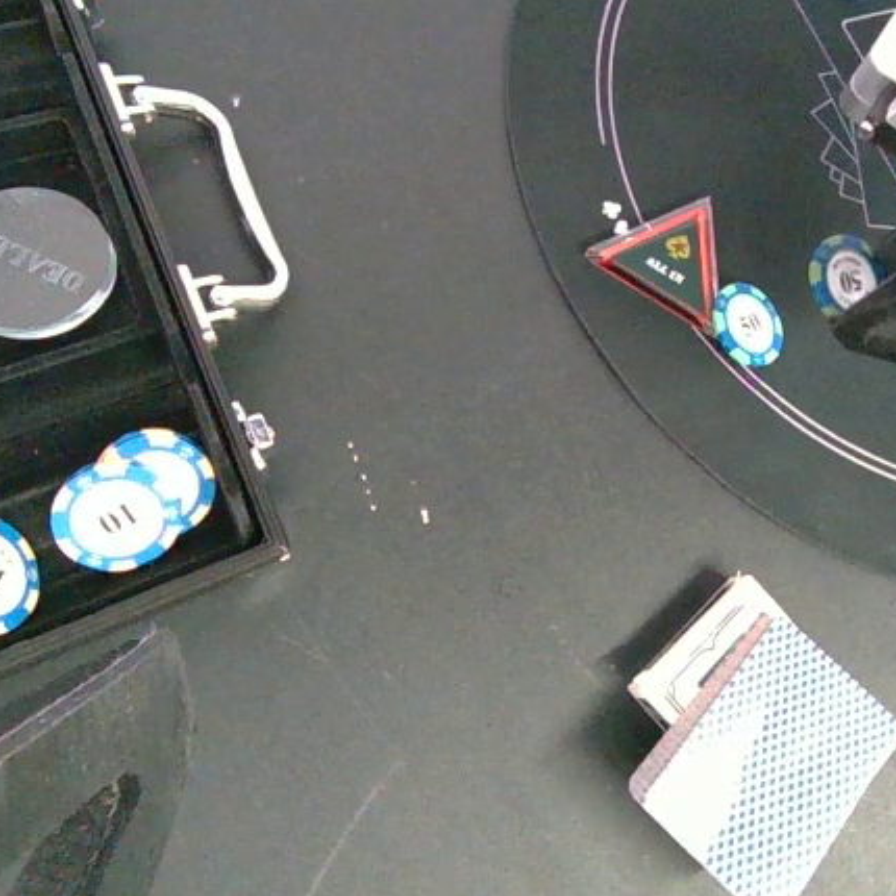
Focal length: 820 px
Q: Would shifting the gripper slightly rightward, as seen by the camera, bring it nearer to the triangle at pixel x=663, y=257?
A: yes
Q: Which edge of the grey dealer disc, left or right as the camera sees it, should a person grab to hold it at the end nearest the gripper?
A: right
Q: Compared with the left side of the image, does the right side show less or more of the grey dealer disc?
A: less
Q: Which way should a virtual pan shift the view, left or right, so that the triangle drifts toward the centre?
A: right
